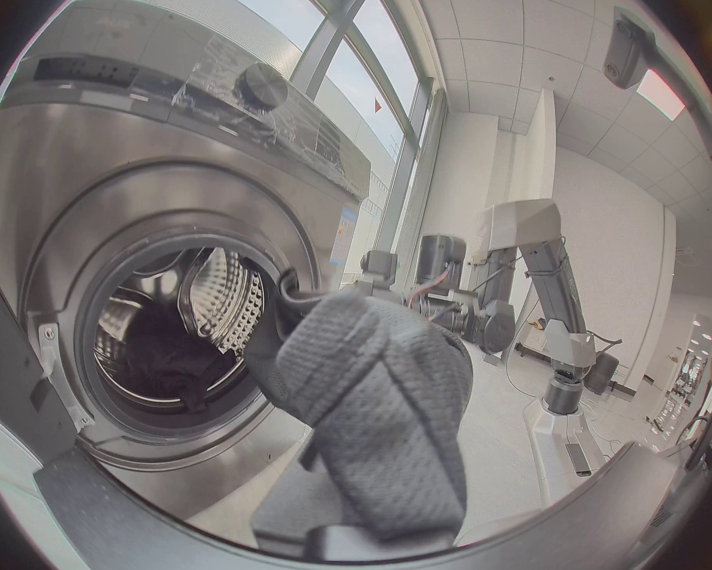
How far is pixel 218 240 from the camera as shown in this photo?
0.645 ft

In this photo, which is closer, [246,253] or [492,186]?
[246,253]

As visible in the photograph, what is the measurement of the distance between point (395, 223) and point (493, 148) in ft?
5.350

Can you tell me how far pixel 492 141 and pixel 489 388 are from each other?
8.877 ft

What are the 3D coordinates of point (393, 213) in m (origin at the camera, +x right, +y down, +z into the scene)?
(0.394, -0.752, 2.051)

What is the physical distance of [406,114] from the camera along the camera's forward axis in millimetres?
1610

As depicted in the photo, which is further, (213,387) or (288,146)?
(213,387)

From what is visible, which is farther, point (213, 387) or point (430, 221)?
point (430, 221)

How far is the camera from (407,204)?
207.6 cm

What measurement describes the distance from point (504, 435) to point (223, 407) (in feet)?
3.958

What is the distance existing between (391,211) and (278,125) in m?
1.982

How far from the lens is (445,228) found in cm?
225.9

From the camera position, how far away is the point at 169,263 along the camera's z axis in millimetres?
341

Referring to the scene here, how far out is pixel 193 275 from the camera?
40.6 cm

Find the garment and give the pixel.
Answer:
[382, 409]

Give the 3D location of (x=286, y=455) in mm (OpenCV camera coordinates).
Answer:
(-211, 520, 478)

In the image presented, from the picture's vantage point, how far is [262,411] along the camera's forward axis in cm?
35.1

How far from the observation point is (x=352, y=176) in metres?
0.349
